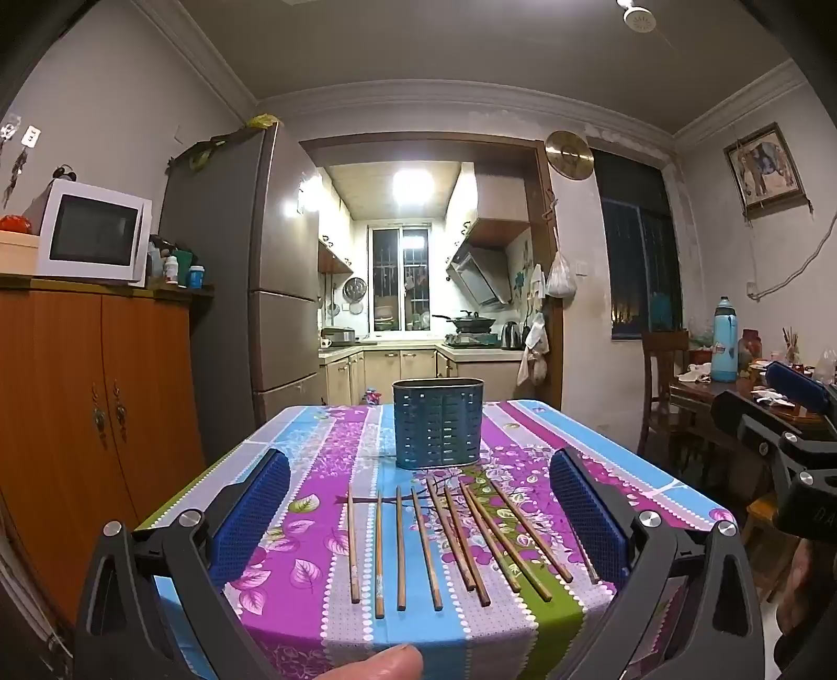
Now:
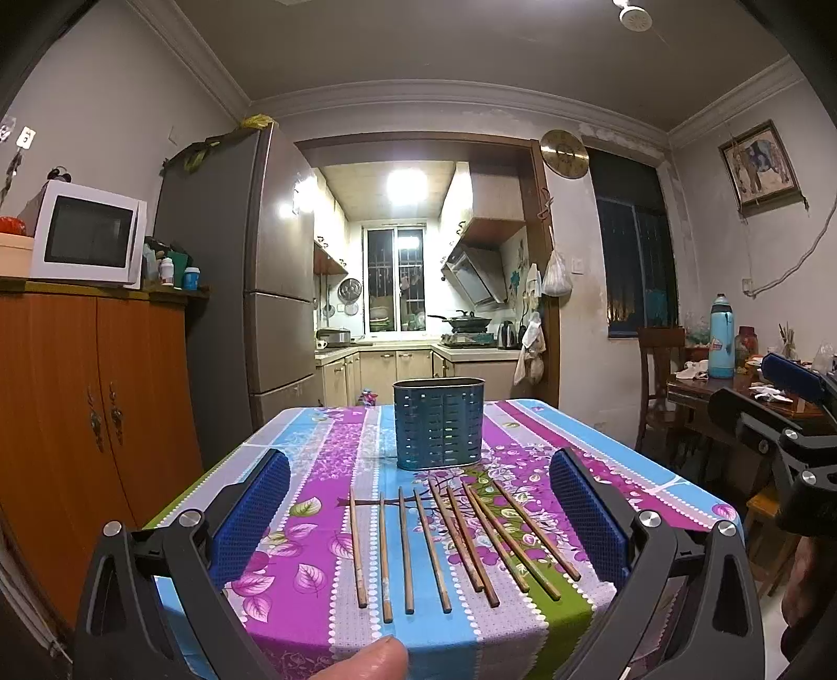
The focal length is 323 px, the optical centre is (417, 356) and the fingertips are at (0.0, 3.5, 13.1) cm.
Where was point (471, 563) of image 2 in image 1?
[464, 562]
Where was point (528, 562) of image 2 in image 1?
[521, 562]
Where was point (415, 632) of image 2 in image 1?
[406, 629]
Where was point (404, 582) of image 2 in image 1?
[397, 579]
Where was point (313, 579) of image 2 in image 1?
[308, 574]
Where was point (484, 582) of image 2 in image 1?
[476, 582]
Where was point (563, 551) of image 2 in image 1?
[557, 552]
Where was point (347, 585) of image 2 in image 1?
[342, 580]
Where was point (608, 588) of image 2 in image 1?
[600, 591]
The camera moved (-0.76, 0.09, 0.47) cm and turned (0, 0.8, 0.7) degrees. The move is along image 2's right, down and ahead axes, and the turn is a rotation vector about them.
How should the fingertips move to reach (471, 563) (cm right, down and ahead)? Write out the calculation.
In image 1: (464, 562)
Lens distortion: too large to triangulate
Depth ≈ 26.6 cm
Right of the camera ≈ 5.3 cm
Down from the camera ≈ 20.3 cm
From the fingertips = (right, down, depth) - fingertips = (5.3, 20.3, 26.6) - (0.0, 3.5, 13.1) = (5.3, 16.8, 13.5) cm
Would closing now pinch that exact spot? no
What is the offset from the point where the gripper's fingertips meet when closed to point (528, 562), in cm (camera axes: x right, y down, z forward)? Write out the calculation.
In image 1: (521, 562)
Lens distortion: too large to triangulate
Depth ≈ 25.7 cm
Right of the camera ≈ 11.0 cm
Down from the camera ≈ 20.3 cm
From the fingertips = (right, down, depth) - fingertips = (11.0, 20.3, 25.7) - (0.0, 3.5, 13.1) = (11.0, 16.8, 12.6) cm
Would closing now pinch that exact spot? no
